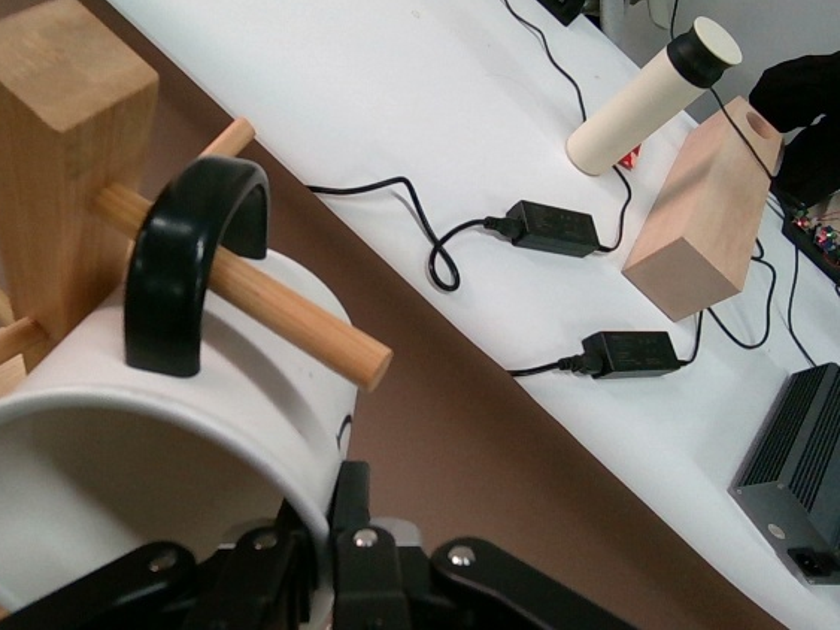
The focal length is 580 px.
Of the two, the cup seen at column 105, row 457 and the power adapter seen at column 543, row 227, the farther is the power adapter.
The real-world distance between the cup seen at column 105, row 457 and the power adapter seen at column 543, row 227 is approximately 543mm.
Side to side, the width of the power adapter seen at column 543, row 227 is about 53mm.
